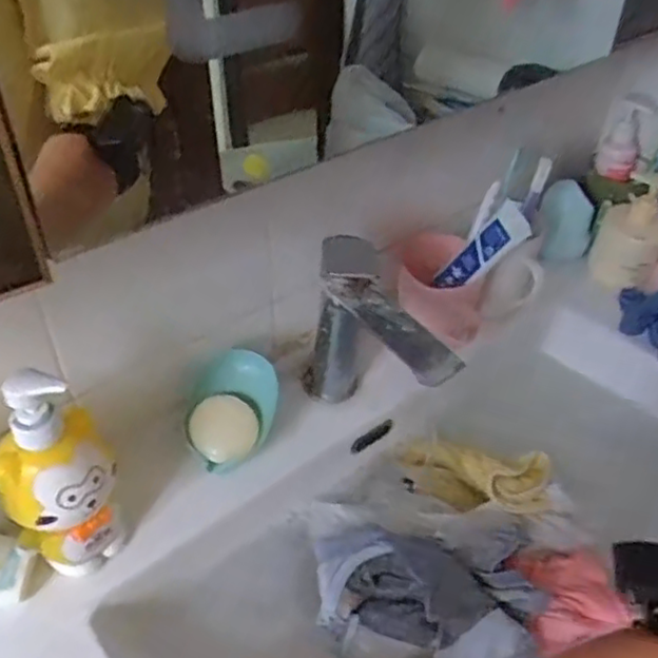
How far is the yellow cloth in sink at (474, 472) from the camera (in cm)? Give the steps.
Edges: (397, 460), (551, 480)
Physical size ~ 15.8 cm
Size in the image = sqrt((551 - 397)**2 + (480 - 460)**2) = 155 px
Focal length ~ 710 px
Depth = focal length * physical size / size in the image = 710 * 15.8 / 155 = 72.4 cm
